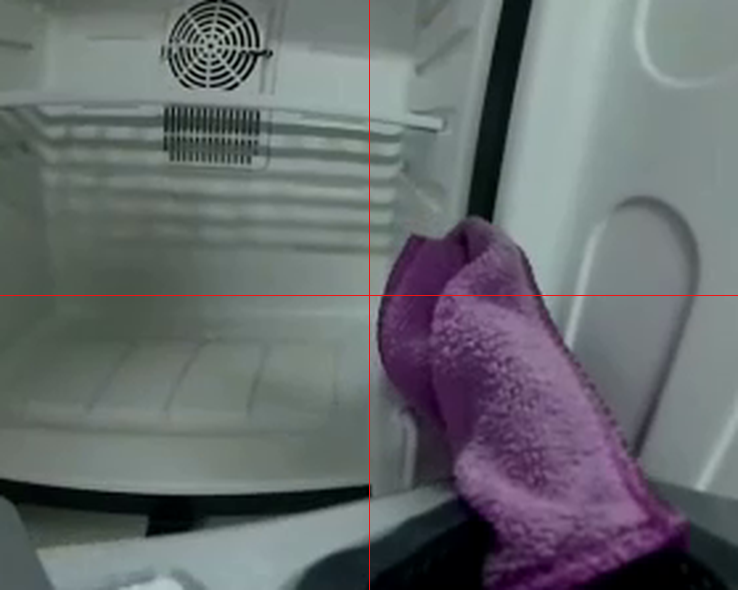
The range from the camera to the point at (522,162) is one hundred three millimetres.
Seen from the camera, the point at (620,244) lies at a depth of eighty-nine millimetres.
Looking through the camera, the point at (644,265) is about eighty-one millimetres away.
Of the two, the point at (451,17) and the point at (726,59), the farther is the point at (451,17).
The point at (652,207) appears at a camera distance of seventy-eight millimetres.
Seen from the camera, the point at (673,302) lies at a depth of seventy-four millimetres.
